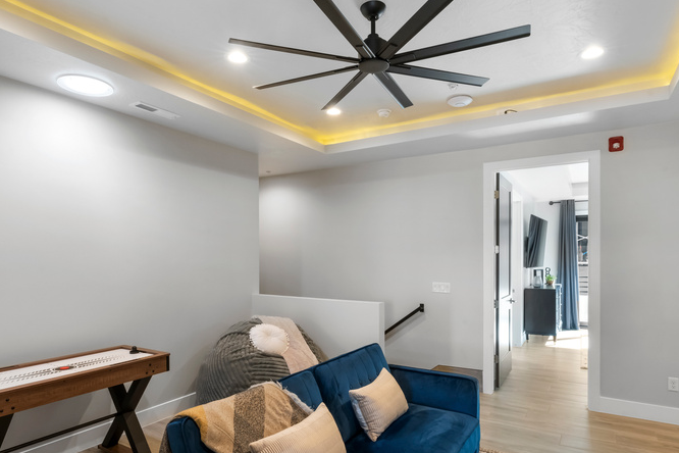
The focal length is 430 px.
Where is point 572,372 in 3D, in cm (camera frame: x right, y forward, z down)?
(281, 514, 178)

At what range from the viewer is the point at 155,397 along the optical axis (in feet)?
11.9

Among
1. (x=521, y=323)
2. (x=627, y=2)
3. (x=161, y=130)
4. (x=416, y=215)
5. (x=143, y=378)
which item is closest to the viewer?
(x=627, y=2)

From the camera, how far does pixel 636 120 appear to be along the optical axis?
147 inches

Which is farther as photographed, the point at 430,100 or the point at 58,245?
the point at 430,100

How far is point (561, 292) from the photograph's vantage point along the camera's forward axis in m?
7.95

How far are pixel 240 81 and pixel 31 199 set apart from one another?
171cm

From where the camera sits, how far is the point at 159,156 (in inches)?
150

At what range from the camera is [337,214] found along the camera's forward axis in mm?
5500

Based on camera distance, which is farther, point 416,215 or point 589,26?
point 416,215

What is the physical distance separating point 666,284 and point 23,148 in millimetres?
5072

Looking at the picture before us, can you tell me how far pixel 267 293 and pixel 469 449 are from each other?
4.13 meters

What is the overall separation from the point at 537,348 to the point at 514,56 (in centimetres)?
502

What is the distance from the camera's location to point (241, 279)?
4.54 m

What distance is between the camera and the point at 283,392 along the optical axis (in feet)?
6.25

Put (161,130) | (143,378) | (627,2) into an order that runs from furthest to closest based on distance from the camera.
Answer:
(161,130) → (143,378) → (627,2)

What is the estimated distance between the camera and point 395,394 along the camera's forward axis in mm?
2529

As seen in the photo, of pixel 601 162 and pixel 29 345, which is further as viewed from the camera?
pixel 601 162

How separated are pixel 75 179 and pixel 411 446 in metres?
2.95

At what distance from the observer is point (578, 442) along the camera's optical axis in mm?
3197

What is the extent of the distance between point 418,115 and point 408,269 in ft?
5.59

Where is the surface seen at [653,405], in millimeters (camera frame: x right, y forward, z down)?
(2692, 3654, 1549)

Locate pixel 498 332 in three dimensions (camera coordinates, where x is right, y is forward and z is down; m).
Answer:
(1.66, 4.49, 1.12)
